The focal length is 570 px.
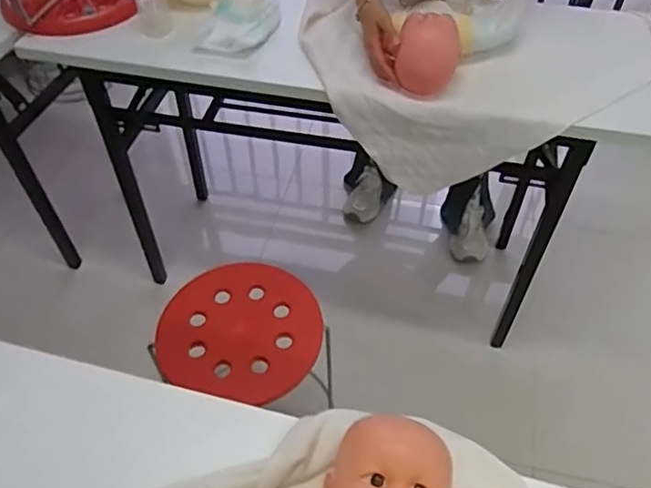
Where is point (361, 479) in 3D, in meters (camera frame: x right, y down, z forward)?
(0.031, 0.201, 0.488)

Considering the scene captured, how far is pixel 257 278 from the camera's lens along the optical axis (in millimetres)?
1114

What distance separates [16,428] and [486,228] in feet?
4.59

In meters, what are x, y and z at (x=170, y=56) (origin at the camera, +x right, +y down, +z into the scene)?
(-0.298, -0.360, 1.108)

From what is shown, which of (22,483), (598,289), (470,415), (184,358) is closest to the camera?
(22,483)

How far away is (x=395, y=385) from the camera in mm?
1269

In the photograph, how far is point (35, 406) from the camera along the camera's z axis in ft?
2.05

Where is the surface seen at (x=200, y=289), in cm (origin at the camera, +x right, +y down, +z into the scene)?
(-23.9, 8.6, 110.0)

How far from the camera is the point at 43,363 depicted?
65.2 cm

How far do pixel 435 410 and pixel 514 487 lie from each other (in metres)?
0.74

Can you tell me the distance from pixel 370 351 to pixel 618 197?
0.94 meters

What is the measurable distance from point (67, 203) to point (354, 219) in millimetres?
816

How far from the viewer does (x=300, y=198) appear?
9.324 ft

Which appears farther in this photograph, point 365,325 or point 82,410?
point 365,325

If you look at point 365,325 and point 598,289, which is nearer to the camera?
point 365,325

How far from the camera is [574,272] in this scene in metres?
1.80

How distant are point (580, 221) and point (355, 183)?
0.69 m

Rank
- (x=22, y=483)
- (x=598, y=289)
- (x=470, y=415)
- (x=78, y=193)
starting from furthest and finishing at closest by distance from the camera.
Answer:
1. (x=598, y=289)
2. (x=78, y=193)
3. (x=470, y=415)
4. (x=22, y=483)

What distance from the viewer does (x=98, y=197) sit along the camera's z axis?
5.271ft

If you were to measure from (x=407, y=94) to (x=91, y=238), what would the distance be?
1.05 metres

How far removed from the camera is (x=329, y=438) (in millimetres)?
600

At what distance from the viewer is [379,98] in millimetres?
990
